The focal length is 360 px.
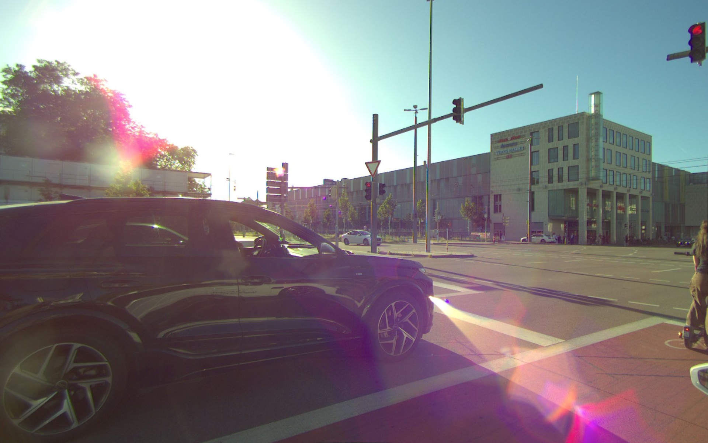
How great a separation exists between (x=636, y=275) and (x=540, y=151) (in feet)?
202

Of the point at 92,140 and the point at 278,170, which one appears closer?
the point at 278,170

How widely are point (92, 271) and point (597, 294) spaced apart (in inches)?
356

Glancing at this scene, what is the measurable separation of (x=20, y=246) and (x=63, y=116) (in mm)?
56859

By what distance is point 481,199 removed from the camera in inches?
2972

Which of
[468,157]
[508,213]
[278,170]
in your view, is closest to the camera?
[278,170]

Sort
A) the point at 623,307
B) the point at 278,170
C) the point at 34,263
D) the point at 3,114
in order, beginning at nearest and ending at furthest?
the point at 34,263
the point at 623,307
the point at 278,170
the point at 3,114

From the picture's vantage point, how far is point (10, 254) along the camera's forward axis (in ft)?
7.95

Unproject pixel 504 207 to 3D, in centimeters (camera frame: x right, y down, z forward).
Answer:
(2892, -316, 7117)

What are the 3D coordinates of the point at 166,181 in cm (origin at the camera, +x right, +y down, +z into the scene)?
(-2343, -502, 4477)

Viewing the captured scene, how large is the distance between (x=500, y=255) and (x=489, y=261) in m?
4.22

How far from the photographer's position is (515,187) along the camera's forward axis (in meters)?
69.3

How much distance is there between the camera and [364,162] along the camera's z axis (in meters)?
16.5

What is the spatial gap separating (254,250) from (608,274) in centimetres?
1132

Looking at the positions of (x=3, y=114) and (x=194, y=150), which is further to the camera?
(x=194, y=150)

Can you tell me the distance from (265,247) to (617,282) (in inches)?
378

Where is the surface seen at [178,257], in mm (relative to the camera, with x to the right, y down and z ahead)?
(-1419, 254, 2896)

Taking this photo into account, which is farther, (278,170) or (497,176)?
(497,176)

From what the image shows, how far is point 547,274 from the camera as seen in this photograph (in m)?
10.8

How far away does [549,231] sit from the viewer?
201ft

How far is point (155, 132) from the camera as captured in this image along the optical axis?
63.0 m

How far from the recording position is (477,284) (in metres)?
8.96

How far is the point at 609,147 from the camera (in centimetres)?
6551
